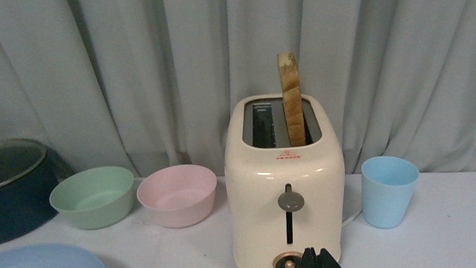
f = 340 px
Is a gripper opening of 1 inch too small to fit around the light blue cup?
Yes
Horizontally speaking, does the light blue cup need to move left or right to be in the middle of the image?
Left
